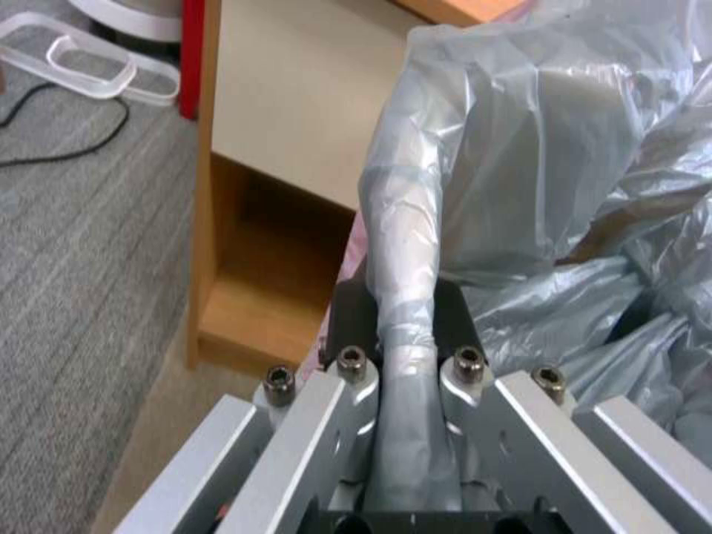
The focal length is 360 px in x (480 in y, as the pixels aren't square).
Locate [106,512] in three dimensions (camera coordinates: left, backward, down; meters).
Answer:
(0.271, -0.389, 0.200)

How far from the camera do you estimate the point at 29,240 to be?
0.528m

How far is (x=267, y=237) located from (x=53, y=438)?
1.100 feet

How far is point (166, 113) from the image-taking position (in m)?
0.821

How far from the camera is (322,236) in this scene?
666 mm

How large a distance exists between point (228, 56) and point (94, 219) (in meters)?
0.447

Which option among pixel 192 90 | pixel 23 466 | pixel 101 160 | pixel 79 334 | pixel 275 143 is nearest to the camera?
pixel 275 143

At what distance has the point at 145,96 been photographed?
0.812 m

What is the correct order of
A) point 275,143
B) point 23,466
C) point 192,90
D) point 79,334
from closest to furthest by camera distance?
point 275,143, point 23,466, point 79,334, point 192,90

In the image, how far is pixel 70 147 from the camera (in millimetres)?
656

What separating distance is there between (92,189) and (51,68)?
11.73 inches

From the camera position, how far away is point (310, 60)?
0.291 meters

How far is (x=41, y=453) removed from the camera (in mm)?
397

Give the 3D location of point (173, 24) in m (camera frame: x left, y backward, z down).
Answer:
(0.440, -0.866, -0.437)

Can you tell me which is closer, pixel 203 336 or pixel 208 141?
pixel 208 141

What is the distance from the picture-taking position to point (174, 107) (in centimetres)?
84.2

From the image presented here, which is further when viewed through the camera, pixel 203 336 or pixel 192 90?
pixel 192 90

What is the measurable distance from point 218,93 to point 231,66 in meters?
0.024

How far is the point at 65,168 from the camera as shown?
0.626 meters

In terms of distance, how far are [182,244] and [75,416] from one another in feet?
0.851

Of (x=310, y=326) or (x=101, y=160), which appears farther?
(x=101, y=160)

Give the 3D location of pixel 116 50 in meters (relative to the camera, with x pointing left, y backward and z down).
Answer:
(0.563, -0.844, -0.381)

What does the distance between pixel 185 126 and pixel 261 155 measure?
58.5cm
